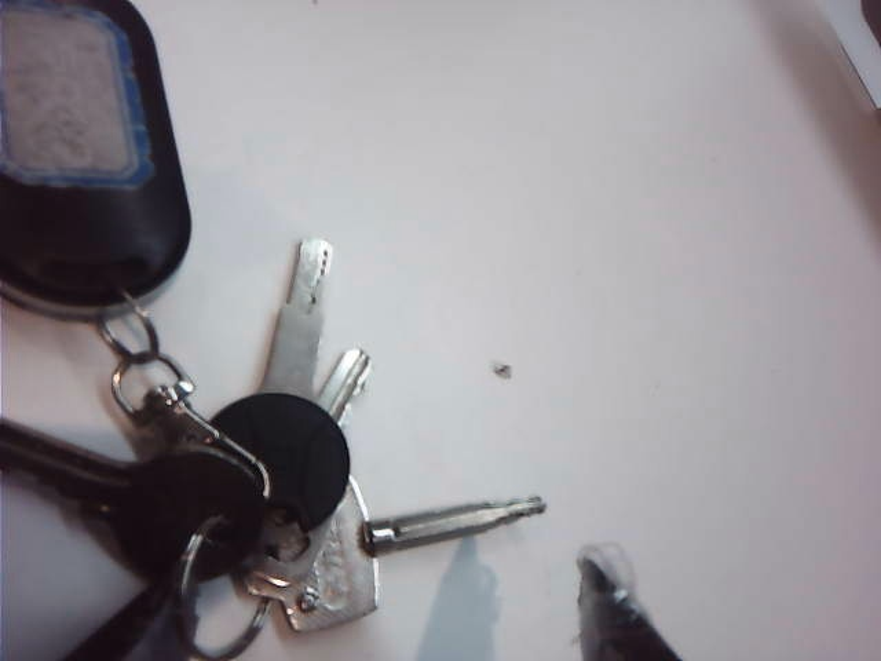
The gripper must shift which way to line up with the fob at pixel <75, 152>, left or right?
The answer is left.
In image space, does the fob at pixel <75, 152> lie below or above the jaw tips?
In the photo, the fob at pixel <75, 152> is above the jaw tips.
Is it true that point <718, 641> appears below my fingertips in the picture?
Yes.
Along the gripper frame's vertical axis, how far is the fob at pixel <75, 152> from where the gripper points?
5 centimeters up in the wrist view.
